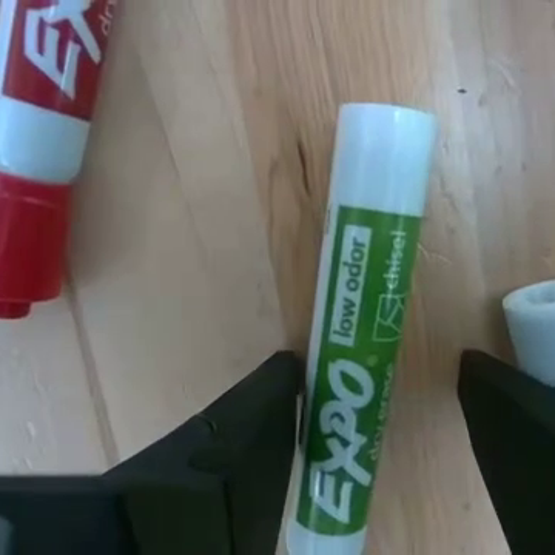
Question: Would at least one of these be false in the camera view: 'the red marker at 50,47 is left of the gripper', 'the gripper is right of the red marker at 50,47'?
Answer: No.

Question: A gripper sweeps horizontally across the image from the left edge to the right edge. Which does it pass first, the red marker at 50,47 or the green marker at 386,133?
Answer: The red marker.

Question: To tow the green marker at 386,133 toward the nearer side edge of the picture, do you pull it left?
Answer: No.

